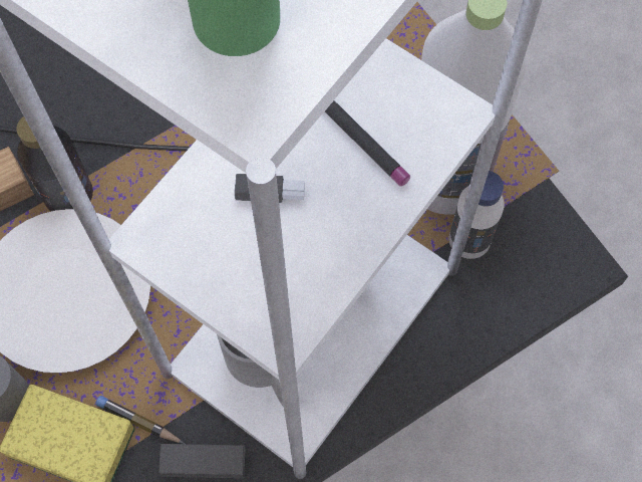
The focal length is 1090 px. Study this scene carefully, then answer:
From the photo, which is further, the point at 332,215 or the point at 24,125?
the point at 24,125

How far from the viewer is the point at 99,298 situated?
1.081 metres

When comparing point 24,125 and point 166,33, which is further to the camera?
point 24,125

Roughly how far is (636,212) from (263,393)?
1138 millimetres

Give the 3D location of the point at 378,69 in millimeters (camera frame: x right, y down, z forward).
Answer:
(42, -126, 801)

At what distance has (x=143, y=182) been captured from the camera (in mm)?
1133

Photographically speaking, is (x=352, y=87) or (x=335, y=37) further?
(x=352, y=87)

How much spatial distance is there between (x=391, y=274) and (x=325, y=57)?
65.4cm

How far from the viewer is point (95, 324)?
3.513 ft

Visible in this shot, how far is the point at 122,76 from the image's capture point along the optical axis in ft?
1.428

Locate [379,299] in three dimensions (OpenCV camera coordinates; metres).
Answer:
(0.058, 0.058, 1.069)

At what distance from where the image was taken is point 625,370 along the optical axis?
6.091 feet

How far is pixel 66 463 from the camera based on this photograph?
39.14 inches

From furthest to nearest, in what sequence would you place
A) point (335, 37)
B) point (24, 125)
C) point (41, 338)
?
point (41, 338) → point (24, 125) → point (335, 37)

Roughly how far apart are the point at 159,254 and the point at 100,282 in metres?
0.359

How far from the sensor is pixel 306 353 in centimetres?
72.0

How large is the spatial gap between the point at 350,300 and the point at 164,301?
1.286 feet

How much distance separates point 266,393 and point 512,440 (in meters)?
0.881

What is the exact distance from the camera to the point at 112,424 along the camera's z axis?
100.7cm

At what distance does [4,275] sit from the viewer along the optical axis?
108.2 cm

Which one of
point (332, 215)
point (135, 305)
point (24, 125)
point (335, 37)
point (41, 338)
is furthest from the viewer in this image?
point (41, 338)

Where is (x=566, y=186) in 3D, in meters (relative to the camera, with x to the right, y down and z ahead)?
(0.447, -0.100, 1.986)

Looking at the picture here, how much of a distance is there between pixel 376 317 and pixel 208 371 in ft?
0.560
